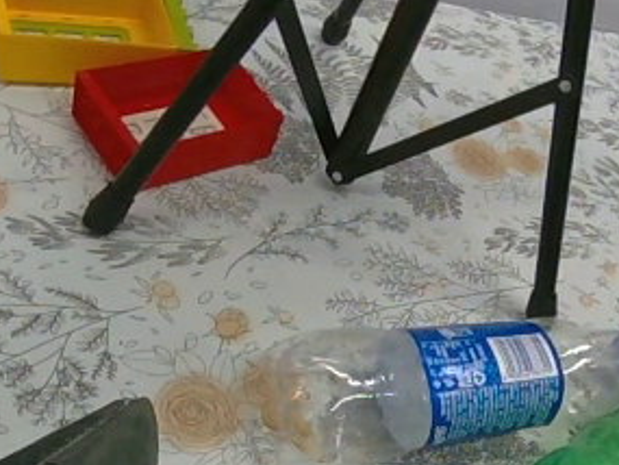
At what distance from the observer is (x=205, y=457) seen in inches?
15.35

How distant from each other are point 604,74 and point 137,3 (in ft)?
1.275

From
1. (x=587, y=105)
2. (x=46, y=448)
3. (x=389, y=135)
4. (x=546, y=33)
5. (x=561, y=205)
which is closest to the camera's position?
(x=46, y=448)

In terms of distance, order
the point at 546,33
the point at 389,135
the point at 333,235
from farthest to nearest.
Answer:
the point at 546,33 → the point at 389,135 → the point at 333,235

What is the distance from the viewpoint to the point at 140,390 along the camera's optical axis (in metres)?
0.405

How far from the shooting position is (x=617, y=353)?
0.450m

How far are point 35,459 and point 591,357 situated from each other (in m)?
0.375

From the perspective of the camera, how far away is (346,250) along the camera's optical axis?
1.641ft

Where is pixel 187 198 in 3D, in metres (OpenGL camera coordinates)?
(-0.066, 0.018, -0.492)

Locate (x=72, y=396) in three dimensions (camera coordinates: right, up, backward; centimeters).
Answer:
(-10.6, -7.5, -39.4)

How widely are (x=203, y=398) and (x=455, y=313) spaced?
0.161 meters

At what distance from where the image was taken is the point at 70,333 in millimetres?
415

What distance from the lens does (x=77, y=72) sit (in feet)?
1.592

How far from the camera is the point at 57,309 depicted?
16.62 inches

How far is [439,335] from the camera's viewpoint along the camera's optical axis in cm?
40.4

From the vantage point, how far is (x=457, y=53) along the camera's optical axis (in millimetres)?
672

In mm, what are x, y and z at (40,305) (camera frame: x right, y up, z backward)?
(-127, -36, -421)

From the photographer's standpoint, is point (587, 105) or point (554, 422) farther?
point (587, 105)

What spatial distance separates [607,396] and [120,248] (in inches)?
10.68

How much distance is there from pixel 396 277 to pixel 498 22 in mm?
318

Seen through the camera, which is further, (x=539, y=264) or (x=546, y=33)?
(x=546, y=33)

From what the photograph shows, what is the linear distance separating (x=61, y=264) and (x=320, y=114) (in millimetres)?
172

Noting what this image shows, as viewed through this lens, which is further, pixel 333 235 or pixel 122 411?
pixel 333 235
